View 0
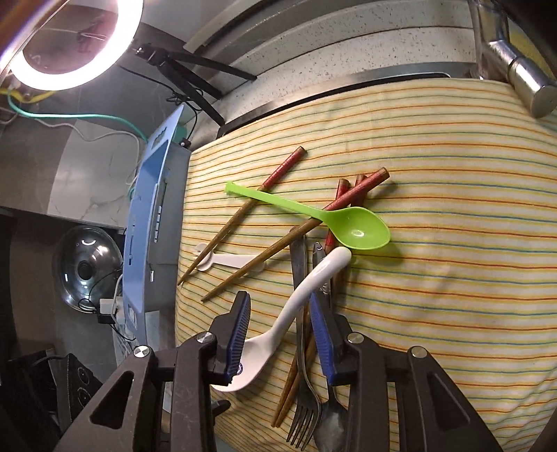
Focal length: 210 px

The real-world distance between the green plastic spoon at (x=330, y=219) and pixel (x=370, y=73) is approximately 188 millimetres.
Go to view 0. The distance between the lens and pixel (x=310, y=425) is 121 millimetres.
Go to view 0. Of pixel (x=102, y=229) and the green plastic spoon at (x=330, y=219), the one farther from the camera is pixel (x=102, y=229).
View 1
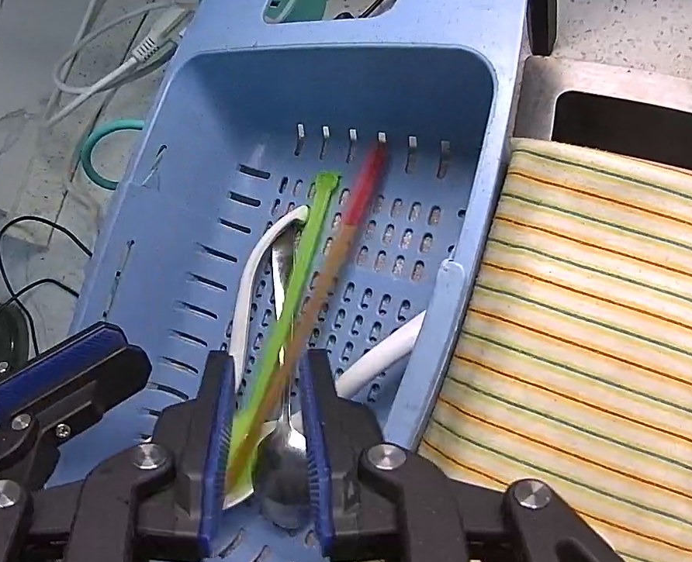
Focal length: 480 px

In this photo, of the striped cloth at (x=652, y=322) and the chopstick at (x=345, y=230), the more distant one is the chopstick.
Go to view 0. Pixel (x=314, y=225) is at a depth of 144 millimetres.
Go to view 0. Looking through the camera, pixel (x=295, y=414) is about 135 millimetres away.
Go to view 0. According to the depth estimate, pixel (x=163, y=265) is 265 millimetres from the camera.
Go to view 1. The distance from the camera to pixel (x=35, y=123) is 356 millimetres.
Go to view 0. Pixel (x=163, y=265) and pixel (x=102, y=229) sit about 558 millimetres from each other.
